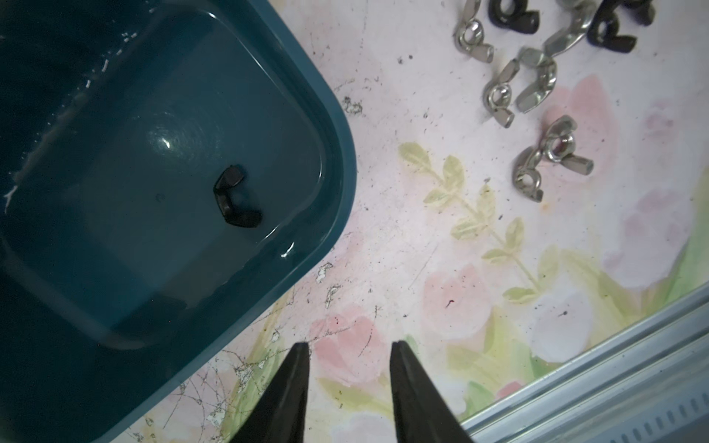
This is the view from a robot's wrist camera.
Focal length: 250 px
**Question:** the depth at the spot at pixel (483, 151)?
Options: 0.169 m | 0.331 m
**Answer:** 0.169 m

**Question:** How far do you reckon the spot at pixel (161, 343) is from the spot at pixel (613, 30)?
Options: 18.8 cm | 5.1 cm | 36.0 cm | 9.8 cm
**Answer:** 36.0 cm

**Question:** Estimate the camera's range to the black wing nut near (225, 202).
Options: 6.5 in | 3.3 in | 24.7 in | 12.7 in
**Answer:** 6.5 in

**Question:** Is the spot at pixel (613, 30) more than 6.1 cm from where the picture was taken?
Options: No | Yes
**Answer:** Yes

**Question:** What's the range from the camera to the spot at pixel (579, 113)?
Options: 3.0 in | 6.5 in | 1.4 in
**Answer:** 6.5 in

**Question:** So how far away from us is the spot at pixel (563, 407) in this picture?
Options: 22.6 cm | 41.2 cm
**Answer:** 22.6 cm

